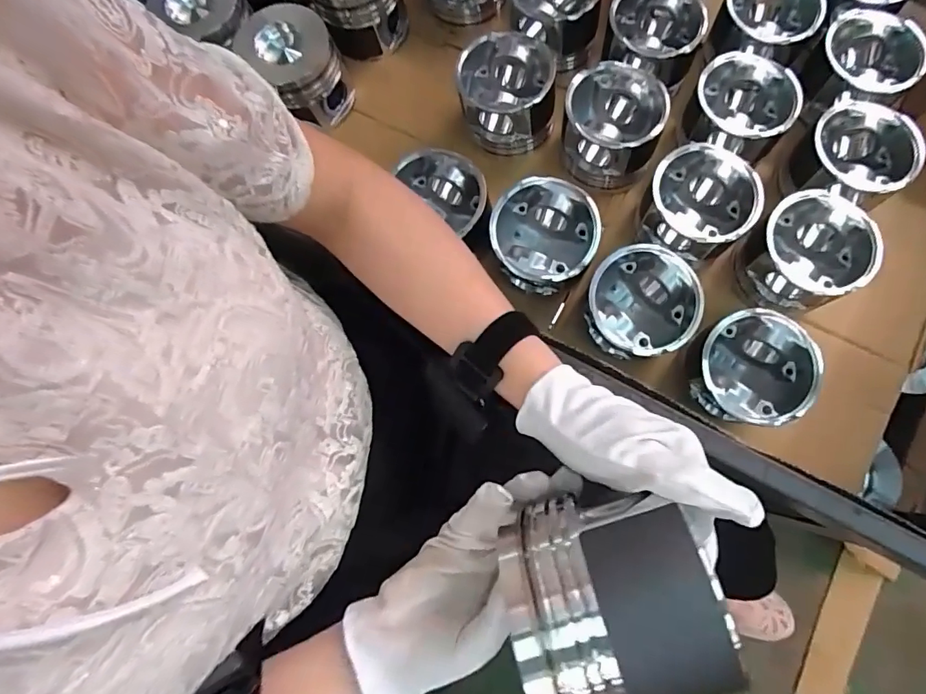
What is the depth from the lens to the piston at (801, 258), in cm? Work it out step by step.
Edge pixels: (737, 255), (884, 254)
Real size across the line of sight ≈ 16.1 cm
Size in pixels = √((884 − 737)² + (255 − 254)²) = 147 px
Focal length ≈ 490 px
Distance = focal length × real size / size in pixels = 490 × 16.1 / 147 = 53.7 cm
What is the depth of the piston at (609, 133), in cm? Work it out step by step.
Edge pixels: (612, 61), (612, 190)
Real size across the line of sight ≈ 15.2 cm
Size in pixels = 190 − 61 = 129 px
Distance = focal length × real size / size in pixels = 490 × 15.2 / 129 = 57.7 cm
